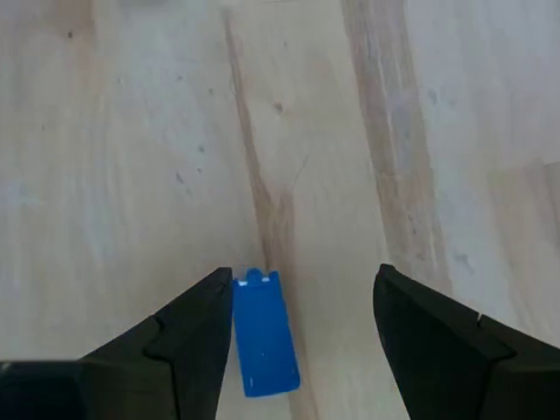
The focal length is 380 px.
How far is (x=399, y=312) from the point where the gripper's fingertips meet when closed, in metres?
0.031

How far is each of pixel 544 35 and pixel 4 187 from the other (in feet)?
0.706

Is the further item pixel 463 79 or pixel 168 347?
pixel 463 79

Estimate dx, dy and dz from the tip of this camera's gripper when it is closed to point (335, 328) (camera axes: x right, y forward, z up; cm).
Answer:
(1.4, 2.6, -2.2)

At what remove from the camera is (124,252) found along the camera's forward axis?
0.128 metres

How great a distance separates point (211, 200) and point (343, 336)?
6.8 cm

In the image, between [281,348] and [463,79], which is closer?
[281,348]

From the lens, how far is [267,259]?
0.443 feet

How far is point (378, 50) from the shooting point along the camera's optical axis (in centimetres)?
14.8

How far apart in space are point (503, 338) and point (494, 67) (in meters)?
0.128

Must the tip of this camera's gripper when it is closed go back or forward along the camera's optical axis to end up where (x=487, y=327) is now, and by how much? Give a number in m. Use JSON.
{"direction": "back", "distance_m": 0.039}

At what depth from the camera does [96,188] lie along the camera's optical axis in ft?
0.422

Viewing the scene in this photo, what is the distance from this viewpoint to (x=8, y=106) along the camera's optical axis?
0.127m

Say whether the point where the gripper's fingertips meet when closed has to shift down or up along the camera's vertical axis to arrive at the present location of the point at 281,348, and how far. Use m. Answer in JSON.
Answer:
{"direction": "down", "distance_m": 0.022}

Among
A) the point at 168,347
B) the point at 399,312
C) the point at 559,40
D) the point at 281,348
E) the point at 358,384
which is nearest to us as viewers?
the point at 168,347

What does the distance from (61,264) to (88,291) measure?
13 mm

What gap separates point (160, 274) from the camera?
129 millimetres

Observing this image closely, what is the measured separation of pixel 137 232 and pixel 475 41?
5.94 inches

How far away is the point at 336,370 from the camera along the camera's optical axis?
135 mm

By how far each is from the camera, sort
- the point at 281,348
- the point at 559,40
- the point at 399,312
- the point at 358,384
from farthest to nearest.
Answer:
1. the point at 559,40
2. the point at 358,384
3. the point at 281,348
4. the point at 399,312

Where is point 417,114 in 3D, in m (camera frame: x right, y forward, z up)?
(0.053, 0.148, 0.037)

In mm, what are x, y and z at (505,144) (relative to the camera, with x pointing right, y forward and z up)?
(89, 152, 26)

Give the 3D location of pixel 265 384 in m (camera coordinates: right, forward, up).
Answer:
(-0.005, 0.113, -0.053)

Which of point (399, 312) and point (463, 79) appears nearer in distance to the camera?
point (399, 312)

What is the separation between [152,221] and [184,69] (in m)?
0.056

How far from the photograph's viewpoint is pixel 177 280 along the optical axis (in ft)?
0.426

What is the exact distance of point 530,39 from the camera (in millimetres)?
158
